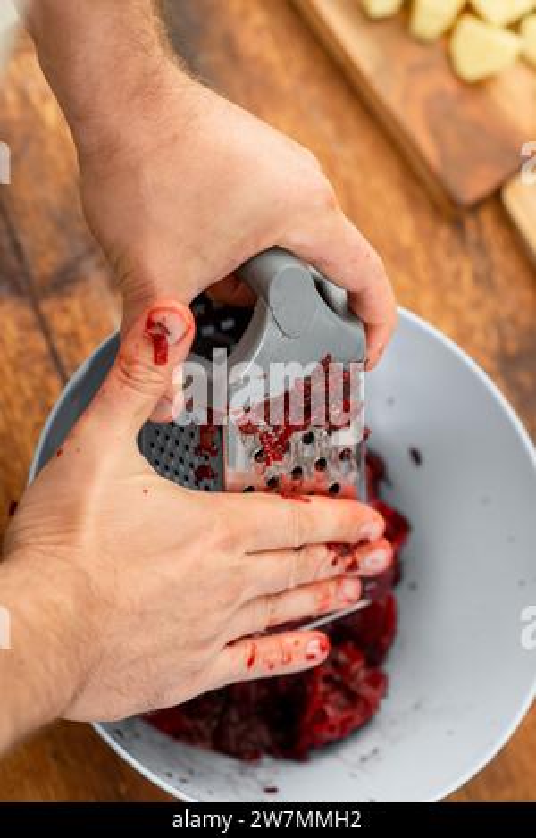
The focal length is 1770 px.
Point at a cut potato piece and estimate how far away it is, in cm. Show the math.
Position in the image: (481, 49)
Opposite edges: (451, 47), (520, 50)
Apparent size = sqrt((520 - 451)^2 + (50 - 47)^2) = 69 px
True size ≈ 3.5 cm
Distance = focal length * true size / apparent size = 1770 * 3.5 / 69 = 89.8 cm
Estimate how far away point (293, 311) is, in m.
0.69
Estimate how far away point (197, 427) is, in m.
0.73
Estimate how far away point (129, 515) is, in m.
0.70
